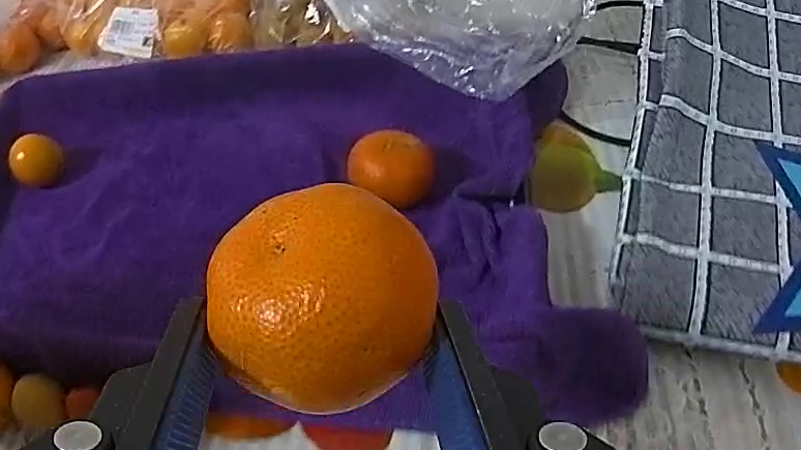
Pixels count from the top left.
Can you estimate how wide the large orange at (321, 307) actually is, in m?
Approximately 0.040 meters.
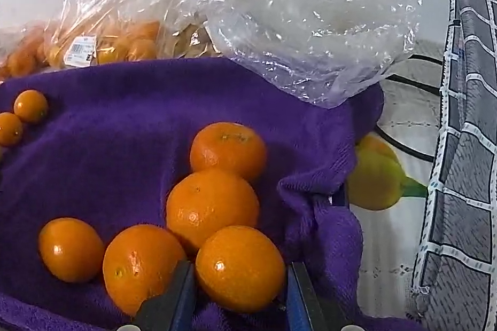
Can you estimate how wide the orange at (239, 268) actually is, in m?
Approximately 0.030 meters.
